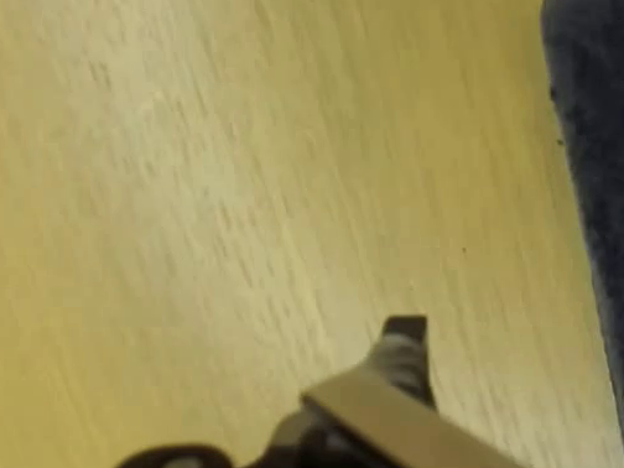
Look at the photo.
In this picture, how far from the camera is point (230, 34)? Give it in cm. 22.2 cm
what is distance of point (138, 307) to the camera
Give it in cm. 26.3 cm
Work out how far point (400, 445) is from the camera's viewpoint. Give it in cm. 10.8 cm
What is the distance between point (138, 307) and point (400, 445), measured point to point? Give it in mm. 165 mm
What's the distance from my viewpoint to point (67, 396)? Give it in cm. 28.5 cm
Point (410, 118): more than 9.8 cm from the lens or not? yes
